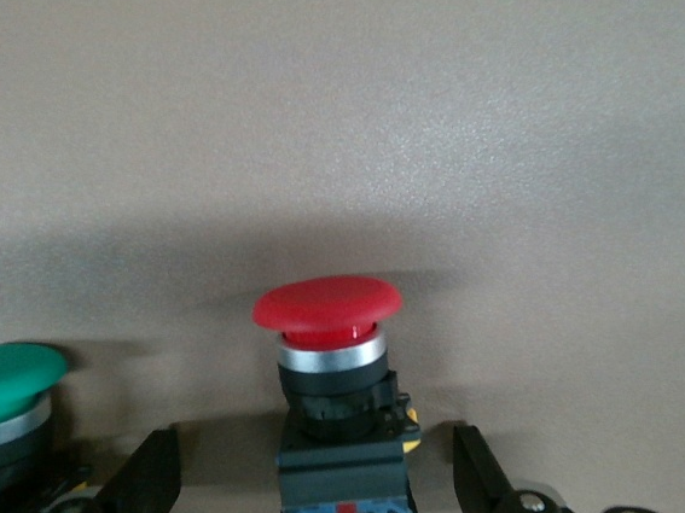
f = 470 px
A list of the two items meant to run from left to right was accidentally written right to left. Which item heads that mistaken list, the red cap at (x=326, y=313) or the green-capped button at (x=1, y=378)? the red cap
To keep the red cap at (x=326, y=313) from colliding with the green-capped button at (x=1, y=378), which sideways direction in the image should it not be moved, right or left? left
